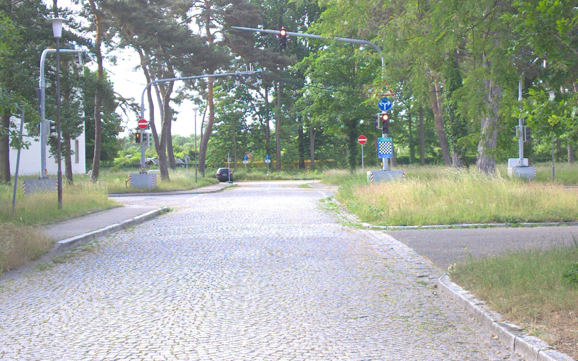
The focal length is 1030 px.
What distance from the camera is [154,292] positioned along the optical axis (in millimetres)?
12475

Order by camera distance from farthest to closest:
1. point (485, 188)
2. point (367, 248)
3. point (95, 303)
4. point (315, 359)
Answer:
point (485, 188) → point (367, 248) → point (95, 303) → point (315, 359)

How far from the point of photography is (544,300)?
9.91 metres

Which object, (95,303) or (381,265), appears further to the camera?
(381,265)

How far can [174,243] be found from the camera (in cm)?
1983

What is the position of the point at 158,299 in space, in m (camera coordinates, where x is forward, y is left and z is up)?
(11.66, 1.47, -1.33)

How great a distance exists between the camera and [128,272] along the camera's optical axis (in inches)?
584

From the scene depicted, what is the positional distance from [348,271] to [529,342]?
6208 millimetres

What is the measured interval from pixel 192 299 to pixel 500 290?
3.39 metres

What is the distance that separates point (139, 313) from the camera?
10649 millimetres

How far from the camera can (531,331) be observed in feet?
29.4

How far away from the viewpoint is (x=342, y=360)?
318 inches

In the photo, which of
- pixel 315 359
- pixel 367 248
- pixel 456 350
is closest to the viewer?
pixel 315 359

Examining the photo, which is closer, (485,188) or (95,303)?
(95,303)

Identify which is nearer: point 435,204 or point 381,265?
point 381,265

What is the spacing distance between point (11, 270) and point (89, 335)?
6477mm

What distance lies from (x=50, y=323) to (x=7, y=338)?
87 centimetres

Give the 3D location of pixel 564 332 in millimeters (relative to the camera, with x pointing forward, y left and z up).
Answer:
(8675, -2311, -1265)

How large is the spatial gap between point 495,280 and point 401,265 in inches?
175

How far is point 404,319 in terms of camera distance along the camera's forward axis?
33.7ft

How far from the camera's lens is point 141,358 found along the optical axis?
26.6 feet

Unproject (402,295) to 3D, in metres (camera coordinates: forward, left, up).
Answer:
(12.19, -1.34, -1.34)

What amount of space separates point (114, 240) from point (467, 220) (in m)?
8.22
